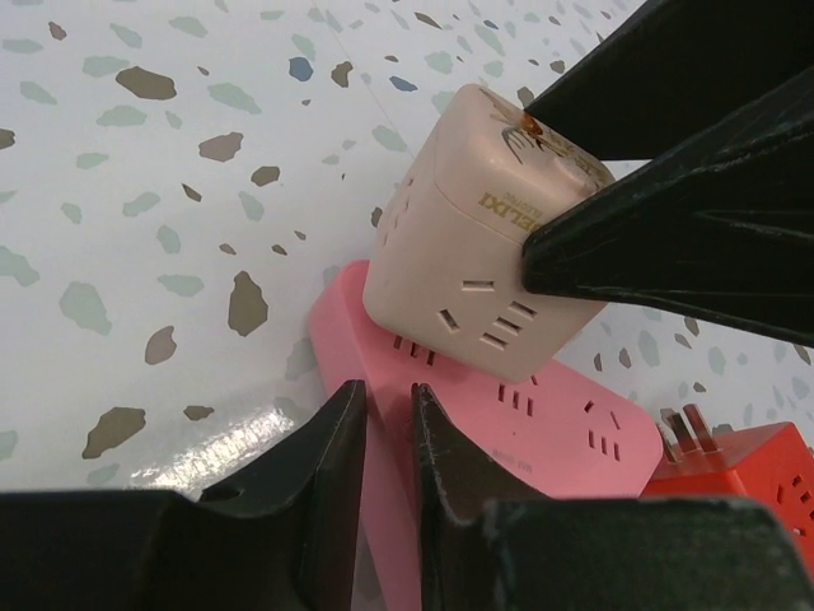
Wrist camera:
For a robot that picked up the red cube adapter at (765,463), which way would it carry it to reach the pink power strip at (566,435), left or right in the frame? Format: JSON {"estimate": "left"}
From the gripper's fingertips, is the pale beige plastic cube adapter at (492,175) farther than 3 cm away in a straight line? Format: JSON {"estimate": true}
The pale beige plastic cube adapter at (492,175) won't move. To reach it, does the pink power strip at (566,435) go up or down in the image? Format: JSON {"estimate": "up"}
In the frame, which way do you look from the red cube adapter at (765,463) to find the pale beige plastic cube adapter at (492,175): down or up? Format: JSON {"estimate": "up"}
If the pale beige plastic cube adapter at (492,175) were pushed to the pink power strip at (566,435), would it move closer to the viewer or farther from the viewer? Format: JSON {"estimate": "farther"}
What depth direction, closer to the camera or farther from it, takes the red cube adapter at (765,463) to the pale beige plastic cube adapter at (492,175)? Format: JSON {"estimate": "closer"}
